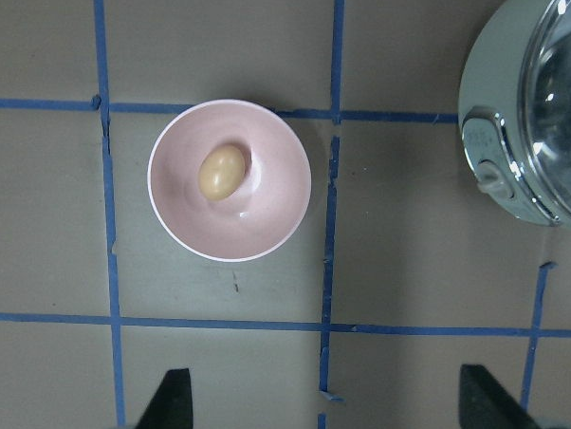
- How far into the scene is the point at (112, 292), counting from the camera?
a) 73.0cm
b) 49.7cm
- b
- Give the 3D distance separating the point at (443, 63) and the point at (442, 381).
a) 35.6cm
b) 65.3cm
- a
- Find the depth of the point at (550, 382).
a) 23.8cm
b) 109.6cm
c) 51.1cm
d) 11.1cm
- c
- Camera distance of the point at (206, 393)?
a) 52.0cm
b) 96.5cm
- a
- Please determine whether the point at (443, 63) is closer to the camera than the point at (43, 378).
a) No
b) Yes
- b
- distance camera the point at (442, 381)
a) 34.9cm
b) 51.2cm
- b
